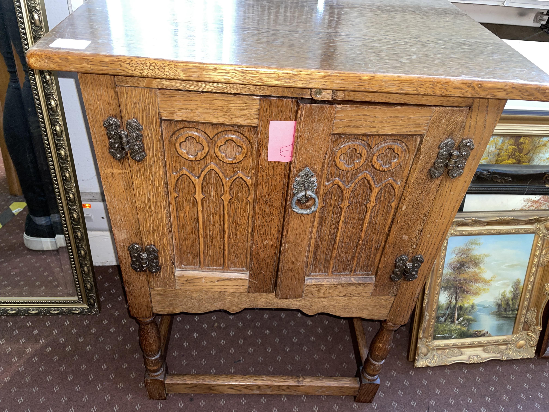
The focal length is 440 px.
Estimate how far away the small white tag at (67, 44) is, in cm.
85.4
